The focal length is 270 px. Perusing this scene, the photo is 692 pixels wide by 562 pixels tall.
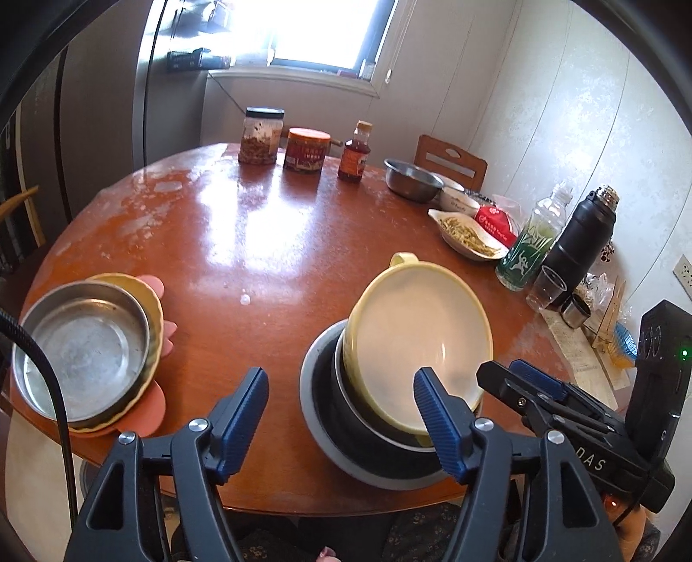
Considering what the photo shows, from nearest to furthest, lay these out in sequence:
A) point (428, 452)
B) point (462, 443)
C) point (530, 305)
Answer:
point (462, 443) → point (428, 452) → point (530, 305)

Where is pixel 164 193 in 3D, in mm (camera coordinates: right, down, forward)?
(-329, -200, 376)

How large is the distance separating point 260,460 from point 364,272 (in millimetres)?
257

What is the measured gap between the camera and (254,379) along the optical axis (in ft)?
0.346

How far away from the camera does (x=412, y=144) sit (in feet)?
4.219

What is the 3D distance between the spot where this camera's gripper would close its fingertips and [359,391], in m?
0.023

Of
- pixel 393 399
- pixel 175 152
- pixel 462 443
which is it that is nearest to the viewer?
pixel 462 443

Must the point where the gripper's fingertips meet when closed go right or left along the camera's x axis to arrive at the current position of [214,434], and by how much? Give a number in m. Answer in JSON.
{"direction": "left", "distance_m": 0.041}

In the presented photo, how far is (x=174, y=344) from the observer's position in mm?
202

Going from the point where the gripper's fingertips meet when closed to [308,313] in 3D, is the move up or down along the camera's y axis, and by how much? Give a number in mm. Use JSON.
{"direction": "up", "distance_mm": 23}

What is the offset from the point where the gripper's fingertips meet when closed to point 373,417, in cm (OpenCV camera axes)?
(1.8, 3.3, 1.4)

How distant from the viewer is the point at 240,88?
95.7cm

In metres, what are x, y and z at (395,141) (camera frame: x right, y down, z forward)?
(0.291, -0.896, 1.272)

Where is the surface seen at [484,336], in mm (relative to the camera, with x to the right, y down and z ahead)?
(103, 25, 175)

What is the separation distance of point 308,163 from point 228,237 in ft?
1.082

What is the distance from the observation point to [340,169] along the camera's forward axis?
22.91 inches

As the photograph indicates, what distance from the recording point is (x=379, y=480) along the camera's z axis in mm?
133

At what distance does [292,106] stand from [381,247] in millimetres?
1199

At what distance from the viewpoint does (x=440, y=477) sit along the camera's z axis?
13.9 cm

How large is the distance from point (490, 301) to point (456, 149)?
114.1 cm

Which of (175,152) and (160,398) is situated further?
(175,152)

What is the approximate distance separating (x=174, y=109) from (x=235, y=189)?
0.820 metres

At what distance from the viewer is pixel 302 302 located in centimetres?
28.1

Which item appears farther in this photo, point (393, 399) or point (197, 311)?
point (197, 311)

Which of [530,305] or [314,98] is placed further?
[314,98]

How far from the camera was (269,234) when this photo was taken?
0.354 meters

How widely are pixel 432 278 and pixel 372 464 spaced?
0.422 ft
